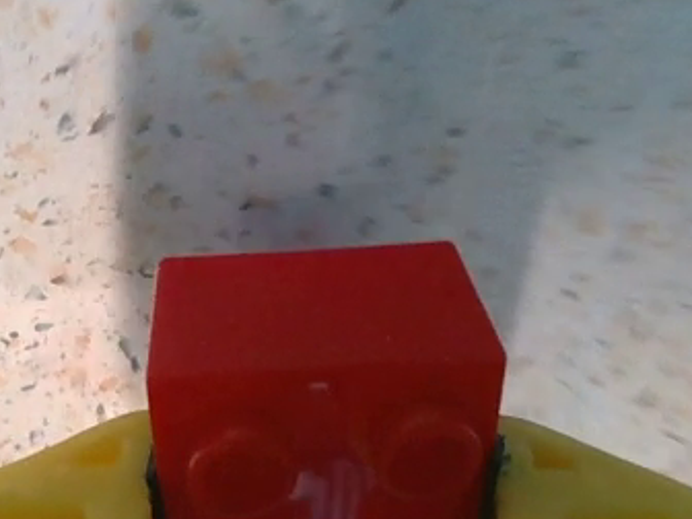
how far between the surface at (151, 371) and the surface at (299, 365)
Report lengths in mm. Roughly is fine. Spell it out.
thirteen millimetres
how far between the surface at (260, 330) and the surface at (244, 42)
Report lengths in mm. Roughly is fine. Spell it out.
forty-one millimetres
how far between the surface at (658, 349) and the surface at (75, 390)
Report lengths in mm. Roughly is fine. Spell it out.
one hundred millimetres
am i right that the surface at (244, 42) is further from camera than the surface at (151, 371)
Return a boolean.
true
